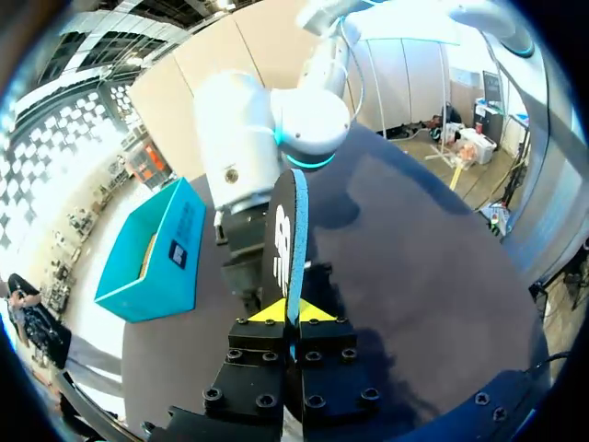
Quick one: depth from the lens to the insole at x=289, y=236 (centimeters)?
9.9 centimeters
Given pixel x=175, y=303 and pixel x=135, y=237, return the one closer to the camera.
pixel x=175, y=303
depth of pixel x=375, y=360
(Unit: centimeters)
20.8 centimeters
